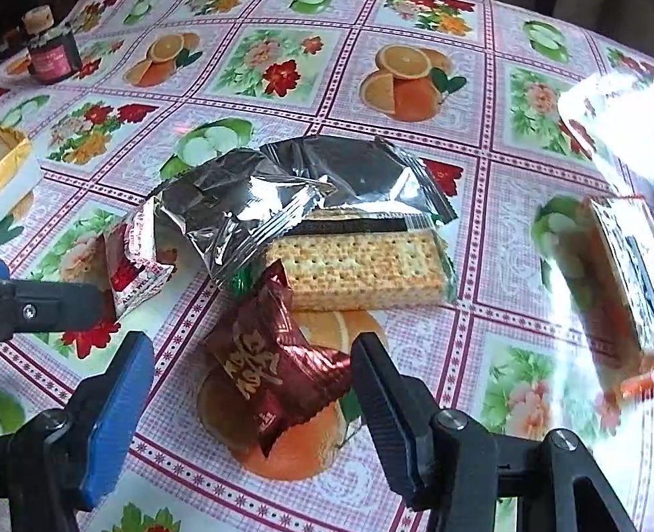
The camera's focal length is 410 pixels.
The camera is separated from the spot at (183,326) by 18.2 cm.
The distance between the lens and the spot at (550,172) is 24.8 cm.
Between the spot at (554,270) and the spot at (458,394), the more distant from the lens is the spot at (554,270).
Looking through the camera, the spot at (116,275) is about 17.7 cm away.
The segment joining the spot at (183,326) and the spot at (157,0) has a length of 46.7 cm.
In this image, the depth of the spot at (157,0) is roughly 41.8 cm.
In this image, the depth of the spot at (80,229) is roughly 21.3 cm.
